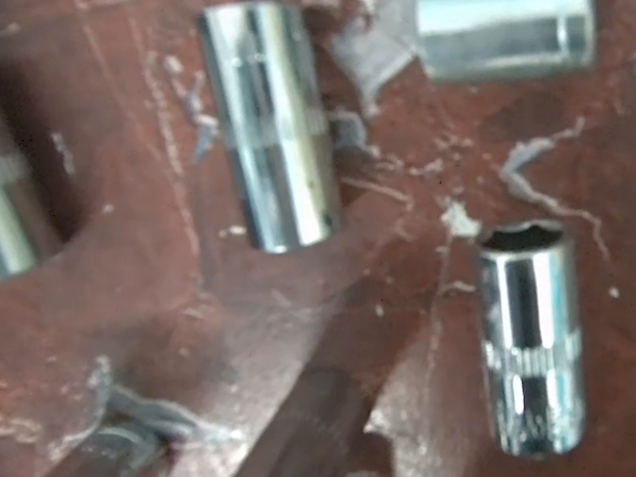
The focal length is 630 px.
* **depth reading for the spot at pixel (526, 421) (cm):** 8
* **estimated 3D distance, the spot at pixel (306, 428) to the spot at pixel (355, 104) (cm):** 4
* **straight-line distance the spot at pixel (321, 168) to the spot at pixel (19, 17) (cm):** 4
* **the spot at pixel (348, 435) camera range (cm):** 9
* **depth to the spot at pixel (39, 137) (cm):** 10
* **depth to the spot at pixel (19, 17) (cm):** 10
